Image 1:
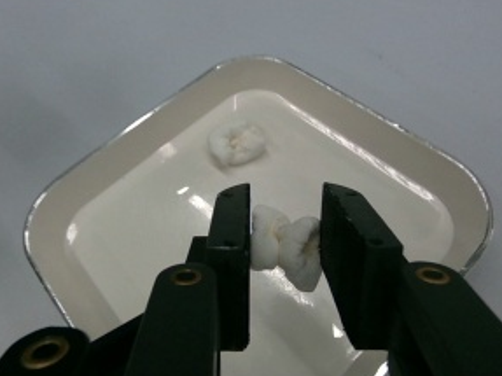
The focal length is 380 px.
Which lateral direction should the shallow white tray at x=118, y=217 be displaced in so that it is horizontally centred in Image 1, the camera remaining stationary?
right
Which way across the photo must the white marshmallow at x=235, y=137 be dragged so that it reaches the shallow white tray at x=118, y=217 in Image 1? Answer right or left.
left
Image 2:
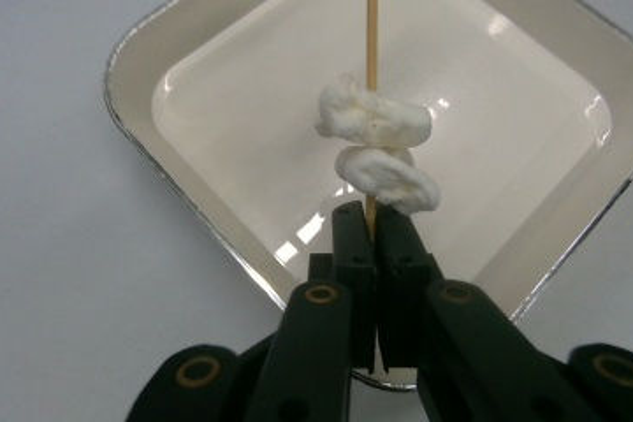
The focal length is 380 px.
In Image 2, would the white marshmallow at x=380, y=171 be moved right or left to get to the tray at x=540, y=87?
right
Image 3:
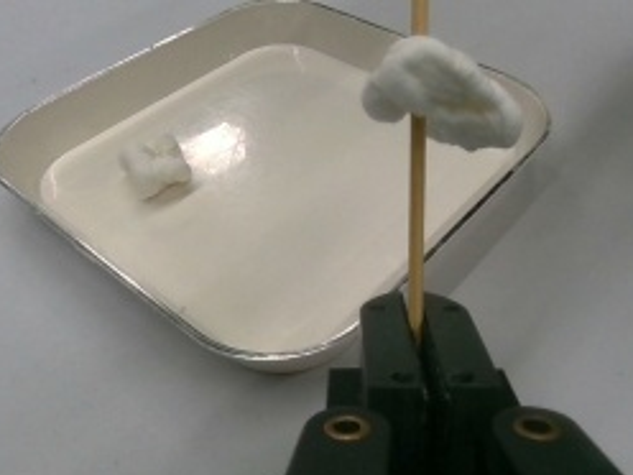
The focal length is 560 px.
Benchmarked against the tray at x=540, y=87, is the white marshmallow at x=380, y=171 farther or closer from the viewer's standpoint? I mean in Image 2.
closer
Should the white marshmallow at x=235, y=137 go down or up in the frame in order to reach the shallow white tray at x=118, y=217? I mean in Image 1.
down
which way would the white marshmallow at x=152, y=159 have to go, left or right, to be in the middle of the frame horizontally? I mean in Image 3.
right
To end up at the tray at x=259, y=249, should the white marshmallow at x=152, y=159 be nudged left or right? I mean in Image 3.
right
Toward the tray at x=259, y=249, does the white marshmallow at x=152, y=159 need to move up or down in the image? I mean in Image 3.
down
